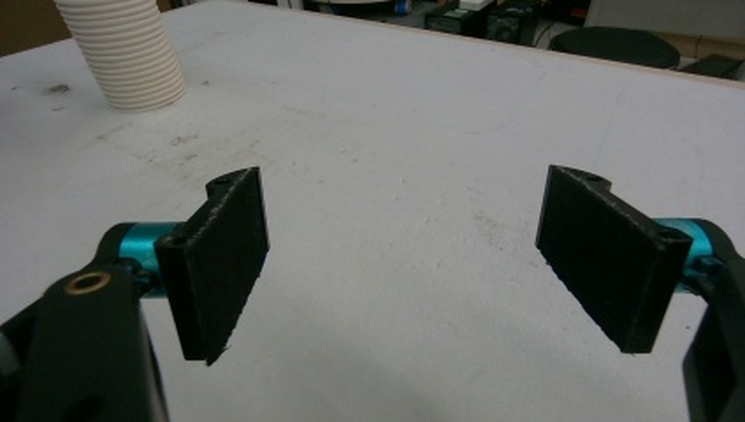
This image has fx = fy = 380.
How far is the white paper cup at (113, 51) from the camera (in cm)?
32.0
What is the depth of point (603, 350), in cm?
16.3
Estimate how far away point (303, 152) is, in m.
0.29
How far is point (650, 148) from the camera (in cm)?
27.2
